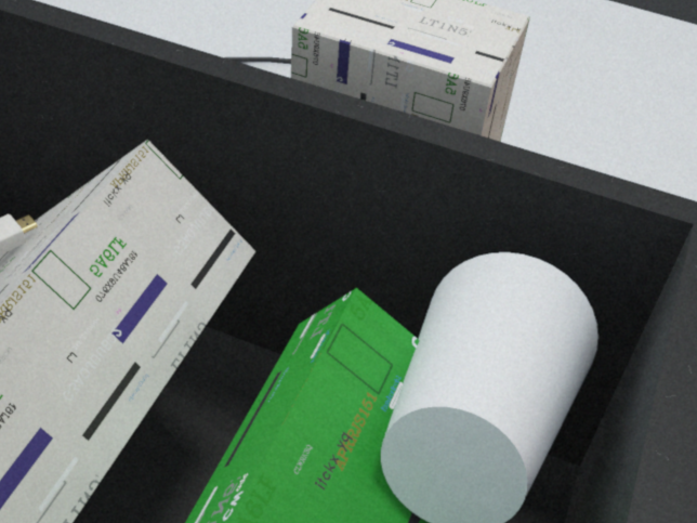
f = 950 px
Is the cup at (487, 390) farther from the camera than pixel (381, 274), or is it the other way around?
pixel (381, 274)
Which has the larger depth value, pixel (104, 173) or pixel (382, 478)?
pixel (104, 173)
i need the depth for pixel (452, 74)
Measure in inches.
16.2 inches
How far off is pixel (392, 257) from whoever took this picture? Measure in inches.
16.4 inches
